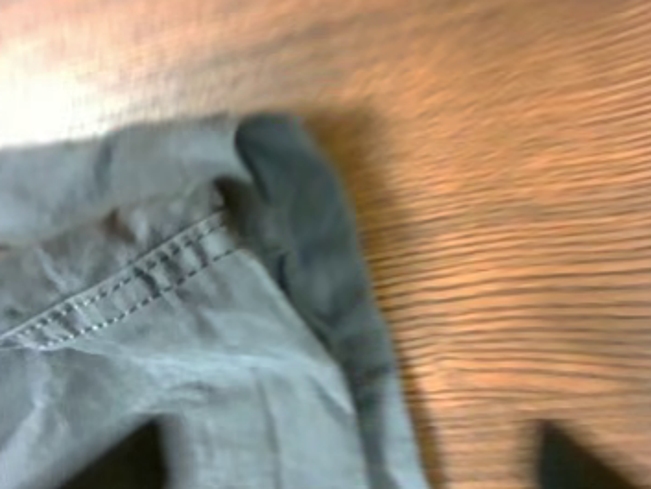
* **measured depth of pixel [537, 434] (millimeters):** 166
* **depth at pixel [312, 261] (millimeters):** 175
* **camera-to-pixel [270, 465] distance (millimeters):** 180
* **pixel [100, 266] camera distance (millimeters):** 139
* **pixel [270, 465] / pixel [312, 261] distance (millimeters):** 62
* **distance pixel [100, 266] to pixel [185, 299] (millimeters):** 21
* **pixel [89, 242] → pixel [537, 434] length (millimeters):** 129
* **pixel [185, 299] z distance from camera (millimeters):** 142
